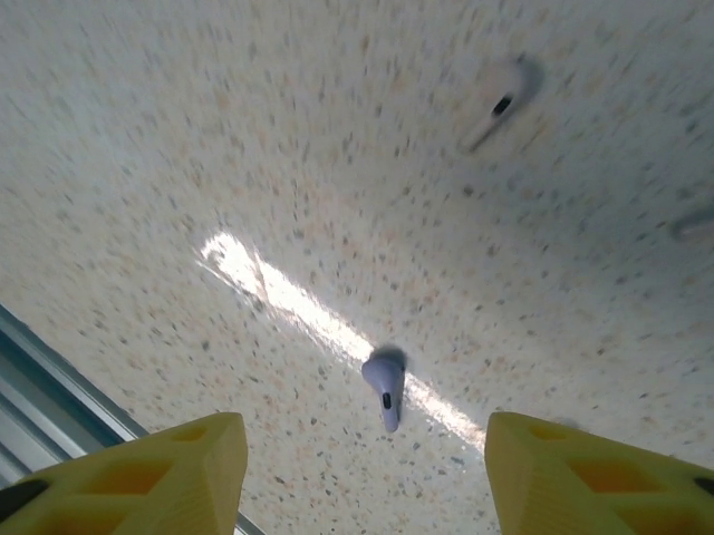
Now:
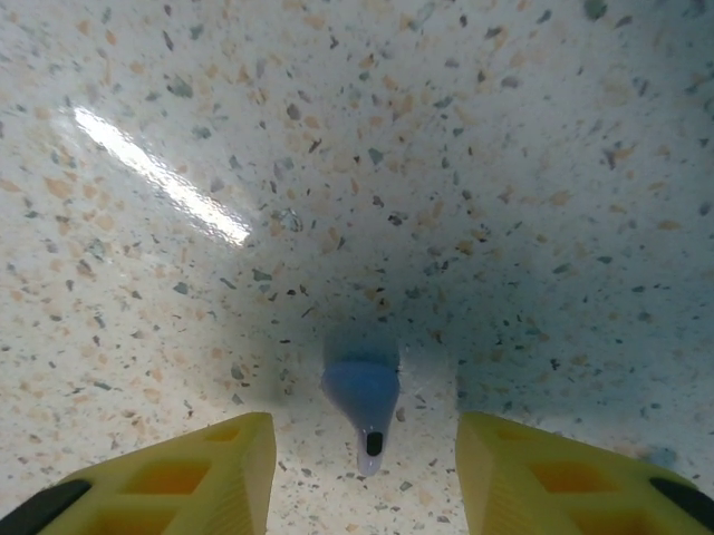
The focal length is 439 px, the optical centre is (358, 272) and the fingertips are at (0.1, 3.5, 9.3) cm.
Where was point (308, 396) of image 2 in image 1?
[358, 383]
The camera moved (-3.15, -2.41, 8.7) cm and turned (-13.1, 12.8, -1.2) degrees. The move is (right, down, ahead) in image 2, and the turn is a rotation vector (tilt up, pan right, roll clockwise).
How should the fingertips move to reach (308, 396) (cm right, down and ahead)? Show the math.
In image 1: (358, 383)
Lens distortion: small
Without the rotation = (358, 383) rotated by (13.1, -12.8, 1.2) degrees = (258, 280)
Shift in y = 280 - 396 = -116 px
Pixels from centre = 280 - 272 = 8 px
Depth = (focal length * move down - pixels from centre * move ahead) / shift = (439 * (-2.41) - 8 * 8.7) / (-116) = (-1057.99 - 69.6) / (-116) = -1127.59 / (-116) = 9.7 cm
Right of the camera = (x - centre x) * depth / focal length = (308 - 358) * 9.7 / 439 = -1.1 cm
Down from the camera = (y - centre y) * depth / focal length = (396 - 272) * 9.7 / 439 = 2.7 cm
From the fingertips = (right, down, depth) - fingertips = (-1.1, 2.7, 9.7) - (0.1, 3.5, 9.3) = (-1.2, -0.8, 0.4) cm
Between the fingers? maybe
